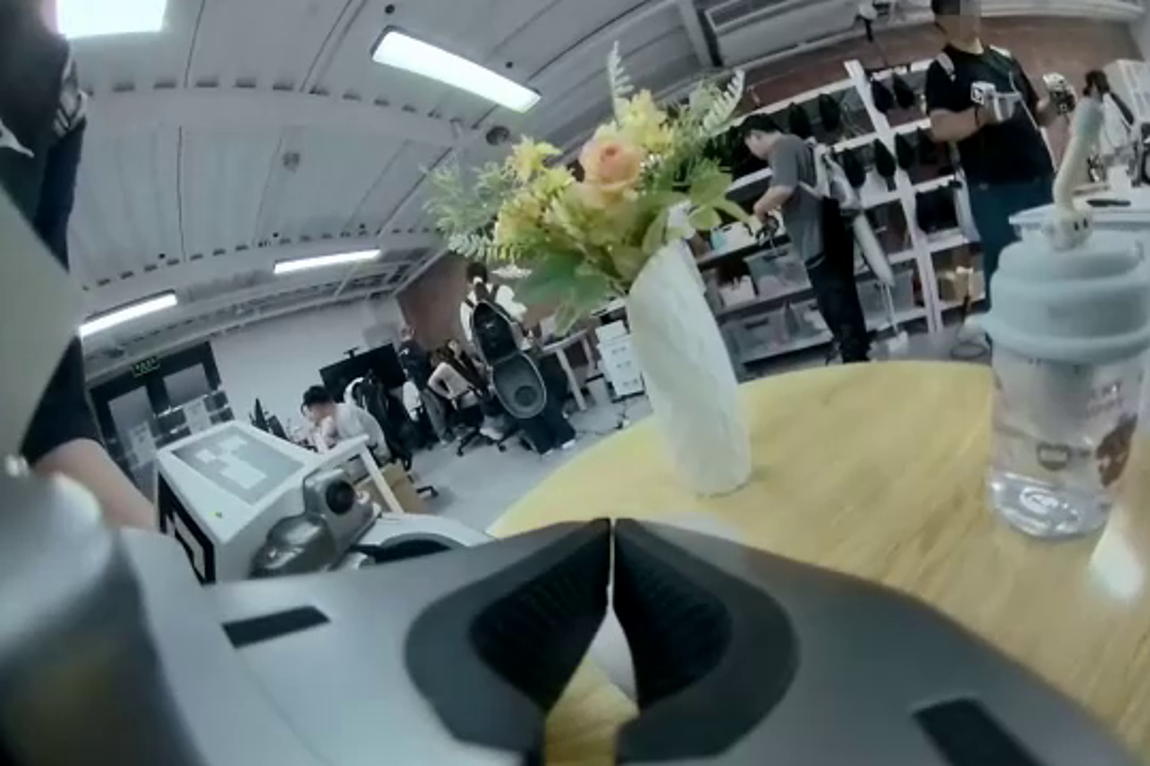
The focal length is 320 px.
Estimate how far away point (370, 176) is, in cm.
226.1
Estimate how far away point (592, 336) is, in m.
3.614
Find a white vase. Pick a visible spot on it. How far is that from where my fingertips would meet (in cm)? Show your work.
Where the fingertips would meet: pixel (600, 511), depth: about 10.7 cm
White vase: pixel (683, 357), depth: about 22.4 cm
Ahead = object depth - fingertip depth = 22.4 - 10.7 = 11.7 cm
Right of the fingertips: about 5.2 cm
Down from the fingertips: about -5.6 cm
Distance = sqrt(ahead^2 + right^2 + down^2) = sqrt(11.7^2 + 5.2^2 + (-5.6)^2) = 14.0 cm
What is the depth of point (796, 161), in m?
1.391
